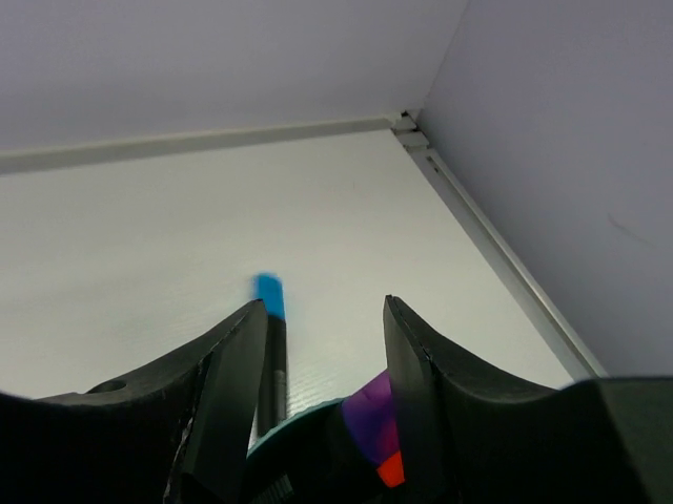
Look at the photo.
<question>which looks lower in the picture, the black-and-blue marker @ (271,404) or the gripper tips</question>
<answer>The black-and-blue marker @ (271,404).</answer>
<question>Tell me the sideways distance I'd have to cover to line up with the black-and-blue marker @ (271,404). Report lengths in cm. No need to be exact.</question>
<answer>Left 3 cm.</answer>
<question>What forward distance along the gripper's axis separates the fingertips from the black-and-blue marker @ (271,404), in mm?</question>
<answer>6 mm.</answer>
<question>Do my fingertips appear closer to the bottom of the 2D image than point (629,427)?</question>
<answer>No.</answer>
